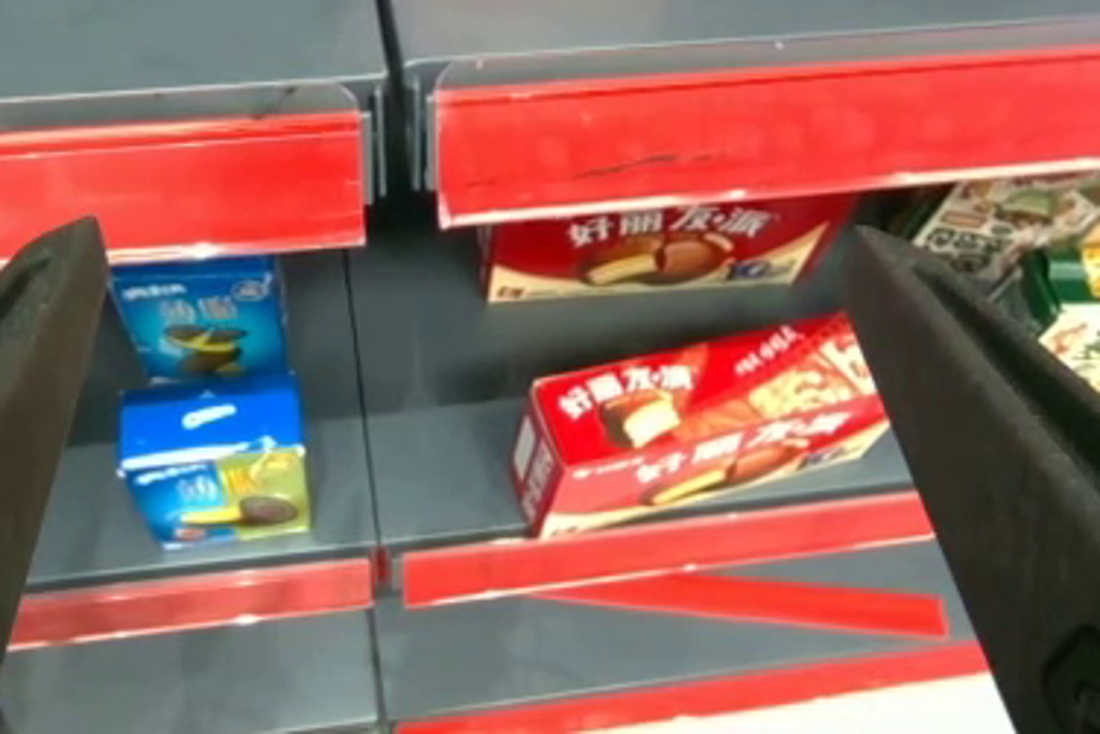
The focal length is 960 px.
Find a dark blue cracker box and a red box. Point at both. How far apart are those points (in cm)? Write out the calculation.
Dark blue cracker box: pixel (212, 443), depth ≈ 53.1 cm
Red box: pixel (671, 428), depth ≈ 57.2 cm
Gap in the image plane ≈ 26.6 cm
Depth gap = 57.2 - 53.1 = 4.1 cm
Total distance = sqrt(gap in the image plane^2 + depth gap^2) = sqrt(26.6^2 + 4.1^2) = 26.9 cm
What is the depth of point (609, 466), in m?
0.566
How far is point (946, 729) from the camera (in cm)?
107.4
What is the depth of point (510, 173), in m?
0.284
